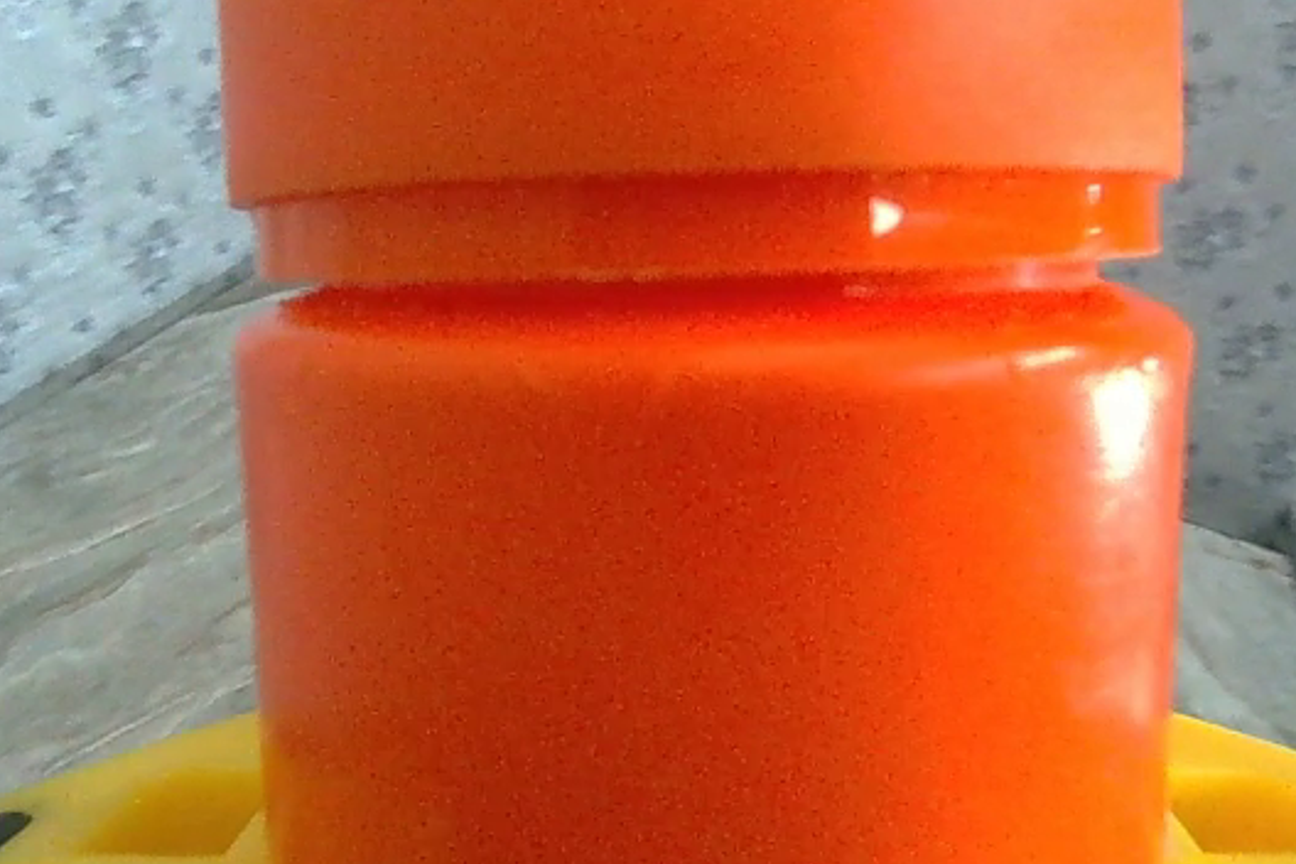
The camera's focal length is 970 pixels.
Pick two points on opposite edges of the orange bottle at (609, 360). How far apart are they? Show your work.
True size ≈ 5.2 cm
Endpoints: (239, 360), (1189, 360)
Size in pixels = 1189 − 239 = 950 px
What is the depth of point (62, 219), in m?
0.51
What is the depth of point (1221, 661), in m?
0.53
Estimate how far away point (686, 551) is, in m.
0.04
